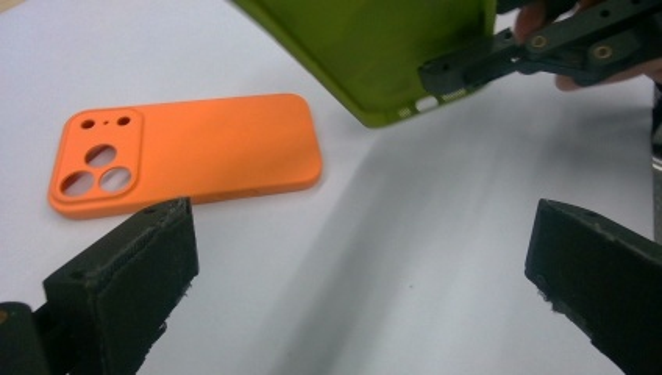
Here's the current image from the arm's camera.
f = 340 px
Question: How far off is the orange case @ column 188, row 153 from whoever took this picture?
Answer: The depth is 205 millimeters.

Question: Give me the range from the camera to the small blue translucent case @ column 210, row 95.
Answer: I don't see a small blue translucent case.

